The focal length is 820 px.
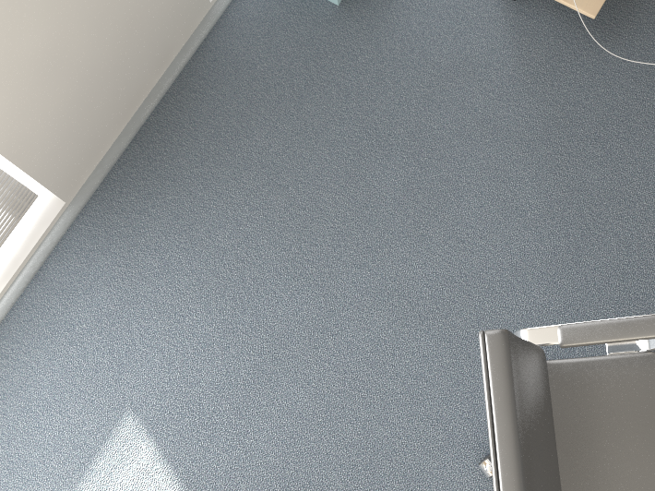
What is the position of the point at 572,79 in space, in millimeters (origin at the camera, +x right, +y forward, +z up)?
(787, 2572, 532)

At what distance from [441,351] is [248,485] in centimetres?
67

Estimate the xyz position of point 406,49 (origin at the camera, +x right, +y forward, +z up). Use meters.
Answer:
(0.26, 2.66, 0.64)

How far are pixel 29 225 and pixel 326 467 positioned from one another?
3.82 feet

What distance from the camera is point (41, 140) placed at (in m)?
2.30

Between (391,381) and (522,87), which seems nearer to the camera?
(391,381)

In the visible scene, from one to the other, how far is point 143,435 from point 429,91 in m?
1.36

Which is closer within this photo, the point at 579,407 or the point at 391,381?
the point at 579,407

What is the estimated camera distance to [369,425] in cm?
237

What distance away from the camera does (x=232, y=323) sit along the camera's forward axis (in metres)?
2.49

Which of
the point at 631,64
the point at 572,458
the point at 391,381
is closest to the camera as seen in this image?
the point at 572,458

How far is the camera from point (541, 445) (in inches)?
58.2

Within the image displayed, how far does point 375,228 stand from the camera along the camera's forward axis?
8.25 feet

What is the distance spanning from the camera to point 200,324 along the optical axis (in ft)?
8.18

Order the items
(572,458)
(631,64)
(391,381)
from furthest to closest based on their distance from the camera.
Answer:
1. (631,64)
2. (391,381)
3. (572,458)

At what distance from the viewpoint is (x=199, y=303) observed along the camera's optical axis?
251 centimetres

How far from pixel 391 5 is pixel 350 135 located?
0.48m

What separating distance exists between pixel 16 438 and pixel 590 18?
2.20 metres

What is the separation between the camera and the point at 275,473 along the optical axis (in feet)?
7.75

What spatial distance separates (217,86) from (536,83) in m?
1.04

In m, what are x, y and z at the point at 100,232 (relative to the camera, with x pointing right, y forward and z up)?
(-0.70, 2.60, 0.04)

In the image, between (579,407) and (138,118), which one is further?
(138,118)

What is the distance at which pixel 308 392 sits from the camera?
7.90 ft
